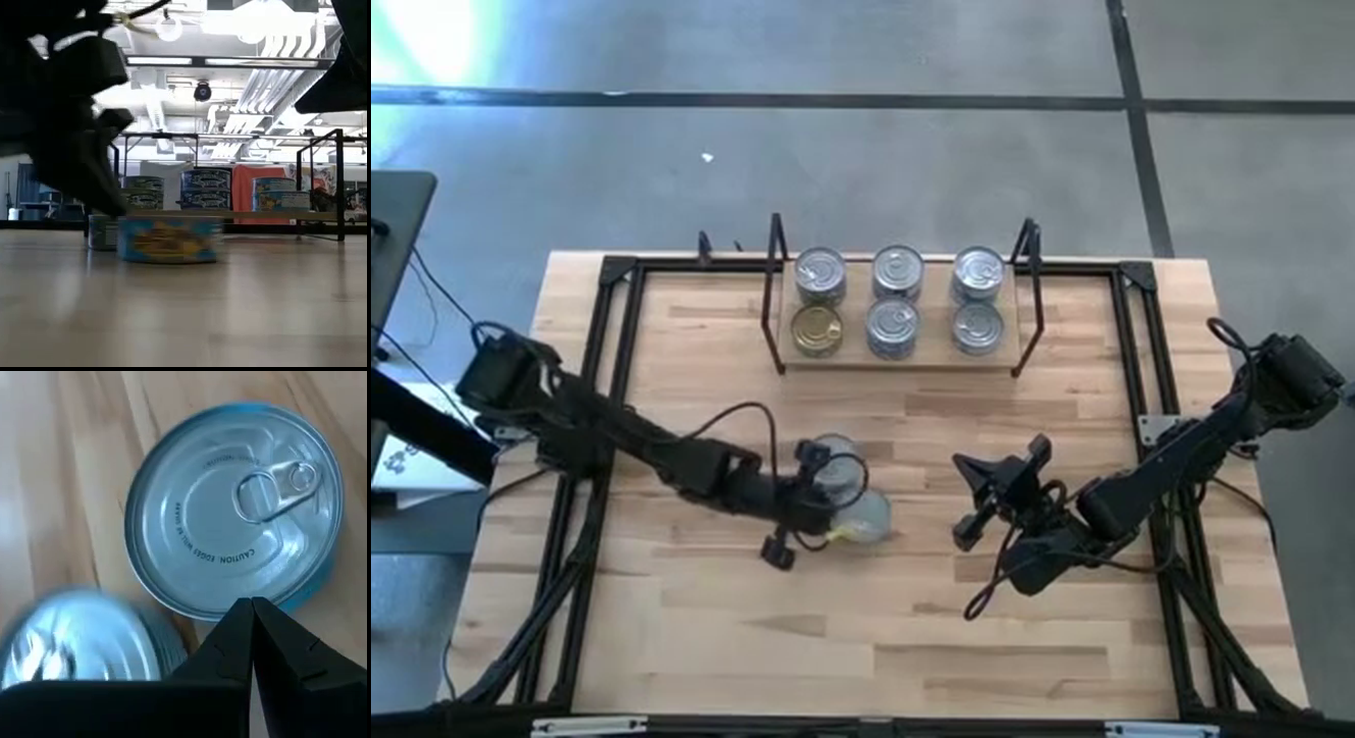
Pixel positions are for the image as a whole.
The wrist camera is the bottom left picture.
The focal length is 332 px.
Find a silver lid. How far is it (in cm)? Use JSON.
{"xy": [232, 514], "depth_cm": 12.4}
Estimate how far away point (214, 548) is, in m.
0.124
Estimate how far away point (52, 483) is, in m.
0.183
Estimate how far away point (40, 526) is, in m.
0.181
